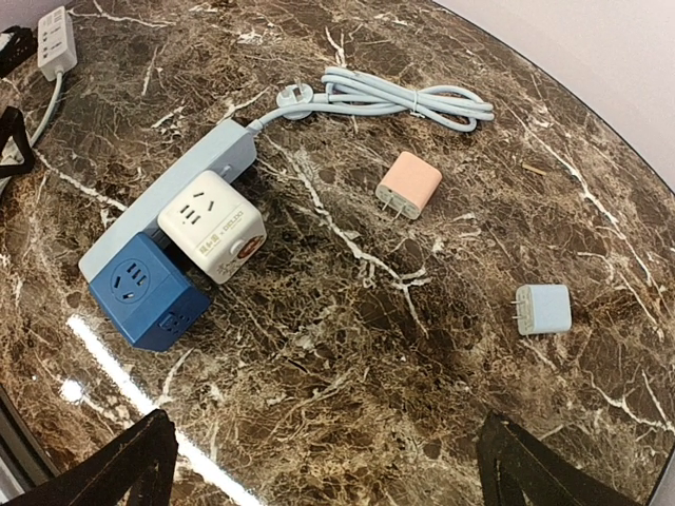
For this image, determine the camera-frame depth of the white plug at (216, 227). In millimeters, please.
About 239 mm
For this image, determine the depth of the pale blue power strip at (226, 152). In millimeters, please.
About 268 mm
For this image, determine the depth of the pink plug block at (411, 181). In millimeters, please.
About 290 mm
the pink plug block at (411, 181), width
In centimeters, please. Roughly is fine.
About 4 cm
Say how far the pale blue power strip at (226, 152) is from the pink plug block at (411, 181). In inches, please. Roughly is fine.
About 6 in
